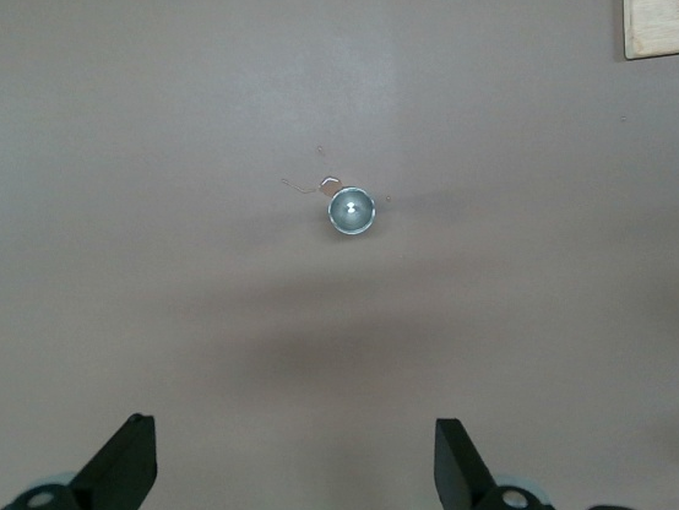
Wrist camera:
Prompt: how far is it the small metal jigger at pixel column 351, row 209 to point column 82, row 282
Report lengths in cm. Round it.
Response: 36 cm

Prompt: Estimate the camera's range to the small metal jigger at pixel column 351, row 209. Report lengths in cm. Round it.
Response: 60 cm

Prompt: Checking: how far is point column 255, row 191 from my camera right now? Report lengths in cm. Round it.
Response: 59 cm

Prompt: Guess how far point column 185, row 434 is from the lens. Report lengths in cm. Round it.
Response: 66 cm

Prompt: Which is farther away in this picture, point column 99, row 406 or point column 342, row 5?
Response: point column 99, row 406

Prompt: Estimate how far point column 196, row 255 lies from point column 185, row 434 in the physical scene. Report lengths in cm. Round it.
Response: 25 cm

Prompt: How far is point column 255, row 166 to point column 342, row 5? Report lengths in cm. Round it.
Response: 22 cm

